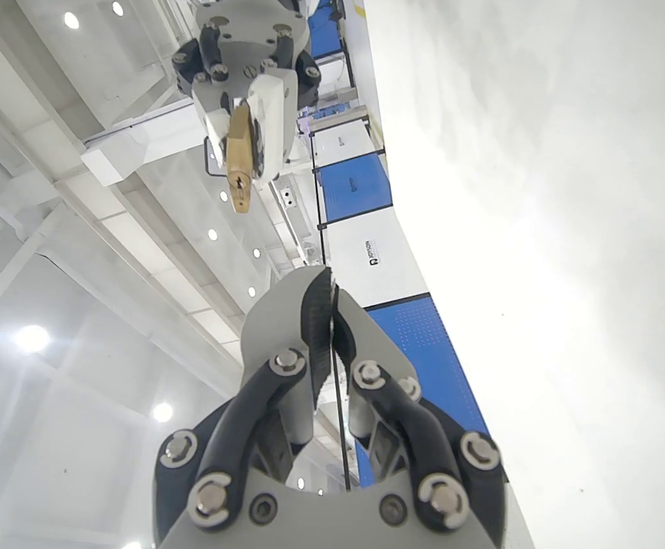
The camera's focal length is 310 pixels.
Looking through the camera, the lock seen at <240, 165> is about 6.2 in away.
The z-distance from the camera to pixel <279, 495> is 2.3 in.
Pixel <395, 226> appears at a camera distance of 131.2 in.
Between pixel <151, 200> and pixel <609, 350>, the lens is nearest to pixel <609, 350>.
